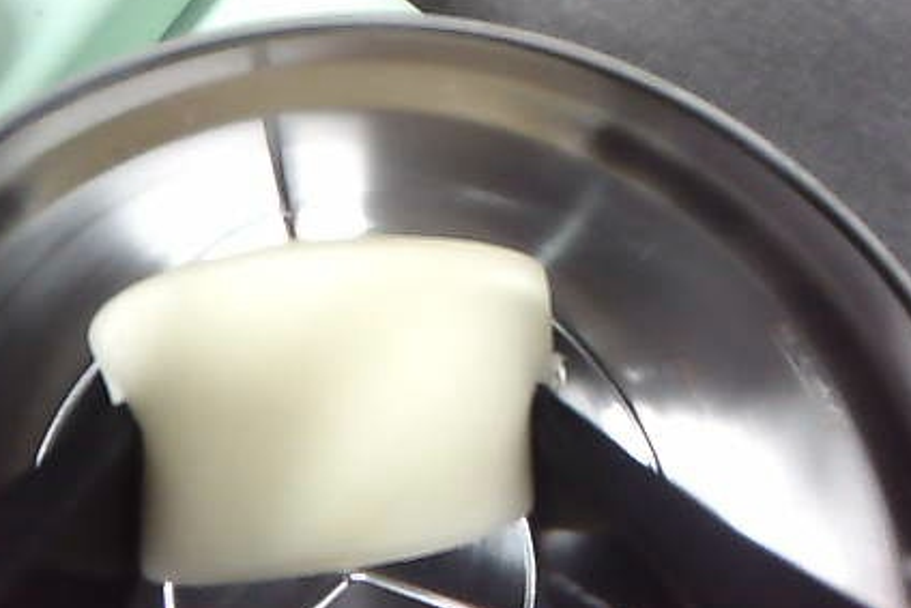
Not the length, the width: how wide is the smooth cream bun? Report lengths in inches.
1.7 inches or so.

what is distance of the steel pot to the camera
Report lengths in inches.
Close to 4.9 inches.

